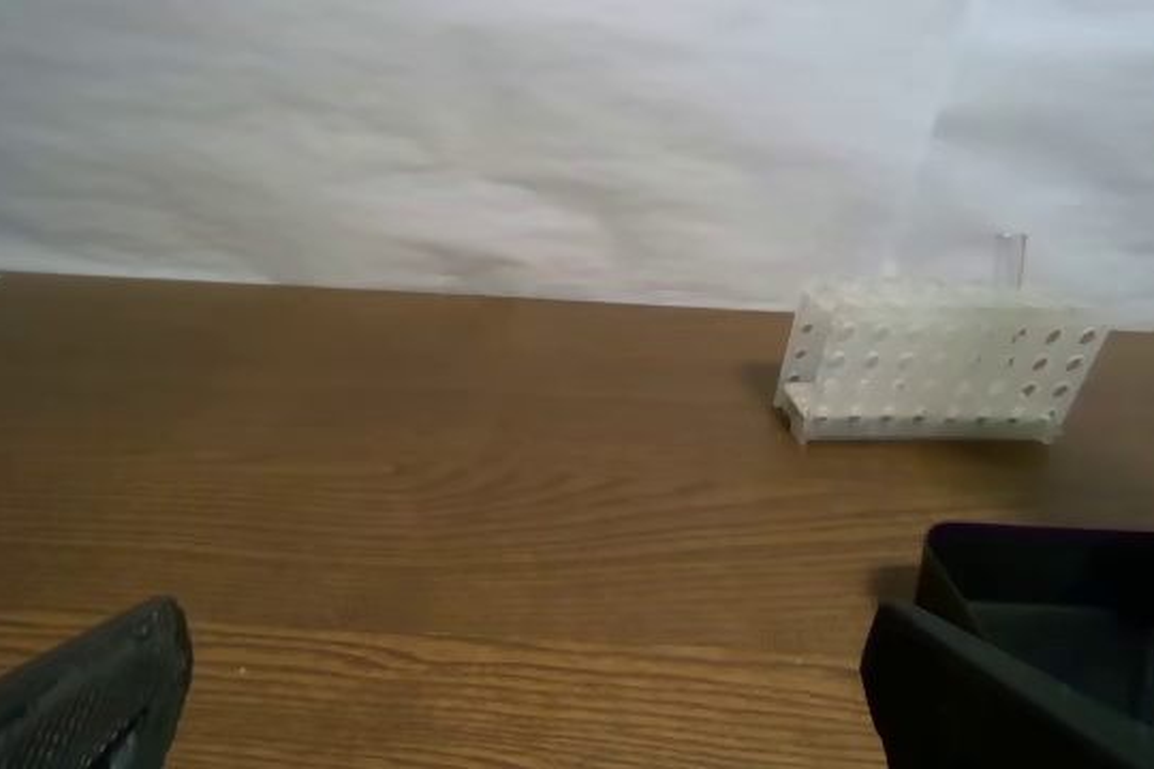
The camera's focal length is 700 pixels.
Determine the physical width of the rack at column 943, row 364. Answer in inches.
Just about 3.9 in.
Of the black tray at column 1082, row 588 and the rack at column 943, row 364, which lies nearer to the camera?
The black tray sits closer.
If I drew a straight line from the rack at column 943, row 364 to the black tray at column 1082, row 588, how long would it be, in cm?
About 15.3 cm.
